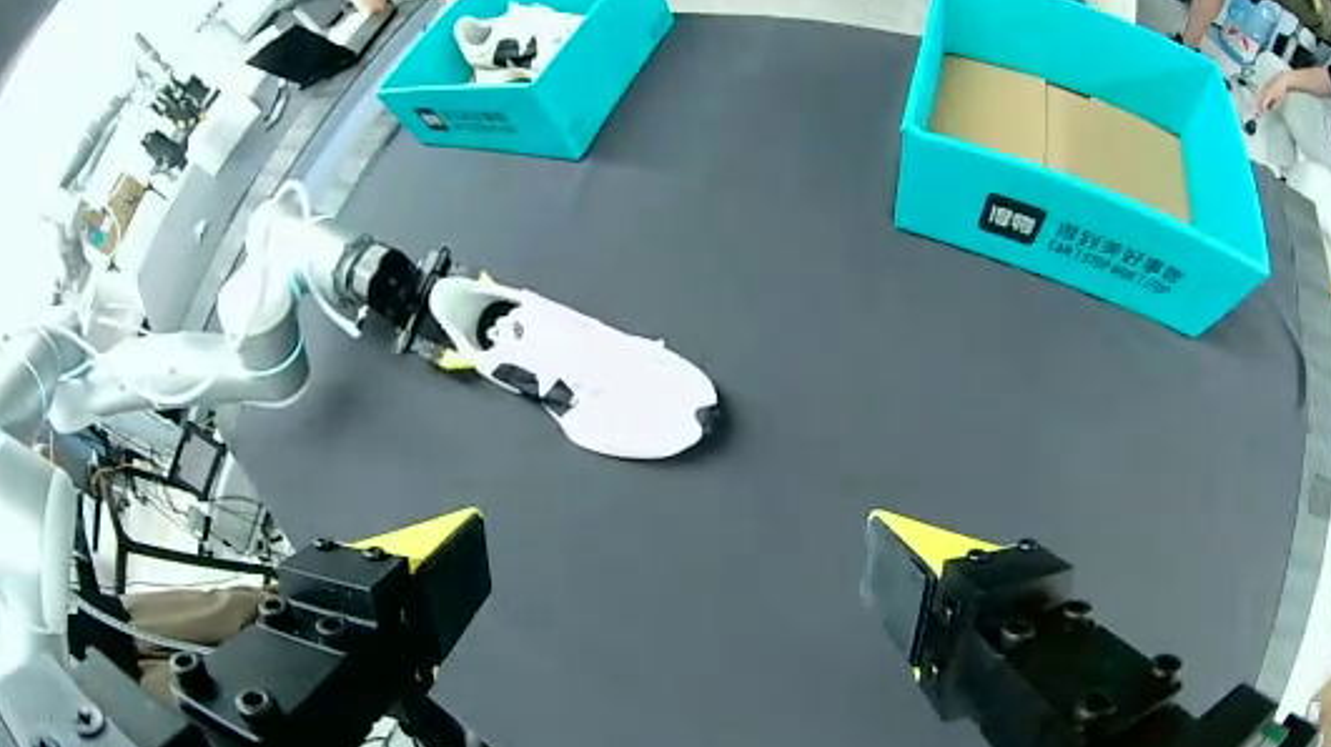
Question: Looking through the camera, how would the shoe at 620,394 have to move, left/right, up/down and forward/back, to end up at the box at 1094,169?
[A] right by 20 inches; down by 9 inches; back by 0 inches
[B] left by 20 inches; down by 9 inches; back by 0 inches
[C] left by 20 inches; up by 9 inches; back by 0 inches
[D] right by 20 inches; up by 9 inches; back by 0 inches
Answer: D

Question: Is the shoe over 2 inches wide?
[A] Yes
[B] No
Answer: A

